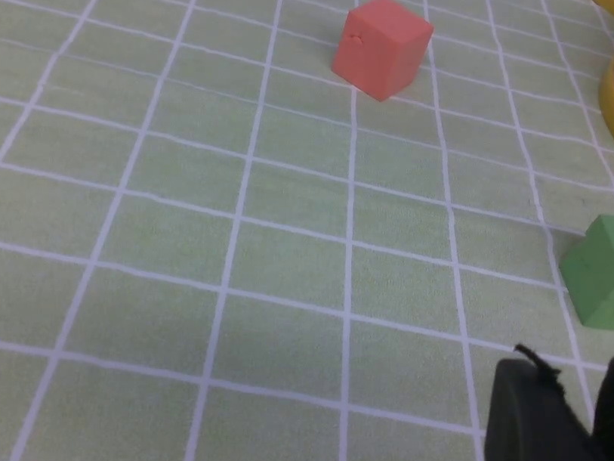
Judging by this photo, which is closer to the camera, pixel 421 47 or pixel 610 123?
pixel 421 47

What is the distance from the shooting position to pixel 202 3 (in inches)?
15.29

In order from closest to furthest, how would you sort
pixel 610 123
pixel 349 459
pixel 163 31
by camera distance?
pixel 349 459 → pixel 163 31 → pixel 610 123

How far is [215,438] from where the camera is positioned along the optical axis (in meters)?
0.211

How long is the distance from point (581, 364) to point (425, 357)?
67mm

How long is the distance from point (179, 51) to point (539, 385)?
292 mm

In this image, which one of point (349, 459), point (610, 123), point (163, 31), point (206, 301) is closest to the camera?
point (349, 459)

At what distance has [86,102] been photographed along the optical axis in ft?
0.999

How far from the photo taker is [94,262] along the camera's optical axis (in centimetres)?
24.5

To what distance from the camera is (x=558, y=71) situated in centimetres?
44.3

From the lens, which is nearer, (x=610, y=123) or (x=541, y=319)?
(x=541, y=319)

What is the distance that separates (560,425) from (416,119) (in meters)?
0.287

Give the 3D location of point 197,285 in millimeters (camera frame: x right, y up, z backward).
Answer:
(-40, -20, -249)

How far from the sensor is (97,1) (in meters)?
0.362

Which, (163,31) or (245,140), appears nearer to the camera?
(245,140)

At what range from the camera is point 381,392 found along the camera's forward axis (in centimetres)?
23.8

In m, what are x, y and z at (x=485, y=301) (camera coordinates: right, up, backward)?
(0.074, -0.029, -0.282)

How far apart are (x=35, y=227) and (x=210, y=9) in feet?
0.623

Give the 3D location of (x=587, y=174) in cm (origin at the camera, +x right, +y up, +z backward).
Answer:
(15.0, 3.0, -36.7)

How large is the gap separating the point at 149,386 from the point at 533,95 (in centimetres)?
30.0

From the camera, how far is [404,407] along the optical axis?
0.775 ft

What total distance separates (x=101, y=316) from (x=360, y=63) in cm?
20.1

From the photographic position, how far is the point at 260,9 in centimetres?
40.1
